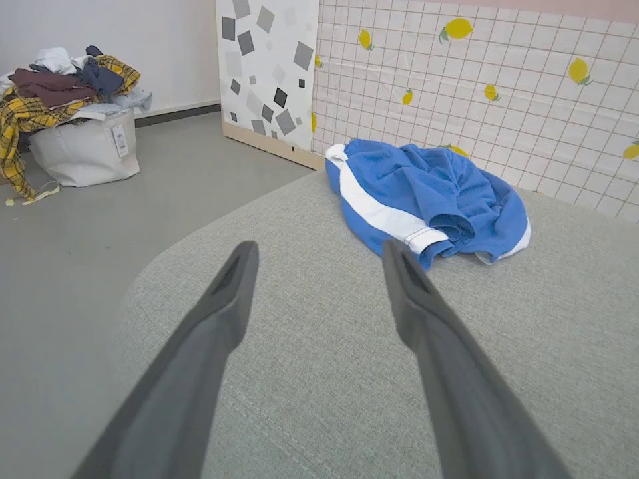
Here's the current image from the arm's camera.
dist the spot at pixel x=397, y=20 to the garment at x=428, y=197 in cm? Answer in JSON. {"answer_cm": 84.7}
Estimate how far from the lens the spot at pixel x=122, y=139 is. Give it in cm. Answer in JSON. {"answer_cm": 109.9}
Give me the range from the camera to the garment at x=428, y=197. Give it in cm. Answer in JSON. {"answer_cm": 32.1}
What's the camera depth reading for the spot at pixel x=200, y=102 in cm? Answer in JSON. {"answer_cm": 183.9}
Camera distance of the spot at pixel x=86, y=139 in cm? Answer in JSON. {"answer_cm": 101.7}
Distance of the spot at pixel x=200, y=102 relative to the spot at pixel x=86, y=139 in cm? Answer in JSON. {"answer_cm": 95.1}
